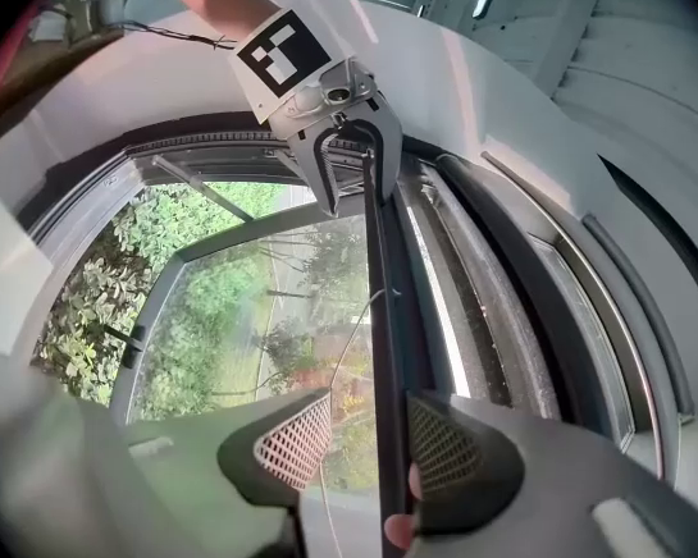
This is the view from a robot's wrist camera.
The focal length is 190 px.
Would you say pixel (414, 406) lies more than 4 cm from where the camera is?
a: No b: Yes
b
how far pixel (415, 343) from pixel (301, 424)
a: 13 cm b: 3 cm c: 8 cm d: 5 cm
c
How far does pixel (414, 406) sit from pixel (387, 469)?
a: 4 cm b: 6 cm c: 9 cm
a
